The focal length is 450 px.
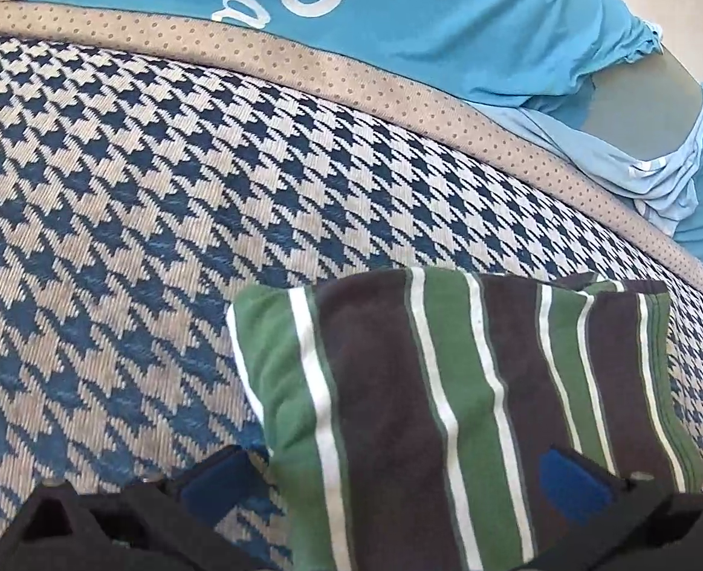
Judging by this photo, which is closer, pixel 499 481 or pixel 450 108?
pixel 499 481

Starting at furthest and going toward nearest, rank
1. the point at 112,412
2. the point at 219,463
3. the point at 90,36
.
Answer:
the point at 90,36, the point at 112,412, the point at 219,463

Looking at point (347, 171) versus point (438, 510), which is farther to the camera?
point (347, 171)

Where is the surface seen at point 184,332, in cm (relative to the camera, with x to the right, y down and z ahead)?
(-6.2, 1.6, 15.9)

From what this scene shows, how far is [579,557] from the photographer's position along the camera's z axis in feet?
0.189

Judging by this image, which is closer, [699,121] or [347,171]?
[347,171]

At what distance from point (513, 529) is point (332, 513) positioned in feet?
0.250

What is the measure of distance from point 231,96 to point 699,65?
46.1cm

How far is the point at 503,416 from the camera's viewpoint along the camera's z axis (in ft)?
0.557

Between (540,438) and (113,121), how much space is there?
25.3cm

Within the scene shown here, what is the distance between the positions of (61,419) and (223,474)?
0.065 meters

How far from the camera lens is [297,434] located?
134 mm

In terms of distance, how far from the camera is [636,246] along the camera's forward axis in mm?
372

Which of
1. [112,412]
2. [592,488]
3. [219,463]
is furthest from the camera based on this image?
[112,412]

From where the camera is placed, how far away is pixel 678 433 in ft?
0.682

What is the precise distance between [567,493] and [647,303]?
0.179 meters

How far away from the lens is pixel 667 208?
37.3 centimetres

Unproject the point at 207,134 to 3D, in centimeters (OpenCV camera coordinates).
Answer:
(-7.4, -7.8, 21.3)

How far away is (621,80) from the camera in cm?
30.2

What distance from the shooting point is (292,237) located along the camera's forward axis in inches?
7.89

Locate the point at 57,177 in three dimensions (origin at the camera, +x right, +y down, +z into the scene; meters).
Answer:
(-0.132, -0.052, 0.167)

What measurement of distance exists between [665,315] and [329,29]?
285 millimetres

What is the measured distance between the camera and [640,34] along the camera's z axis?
0.276m
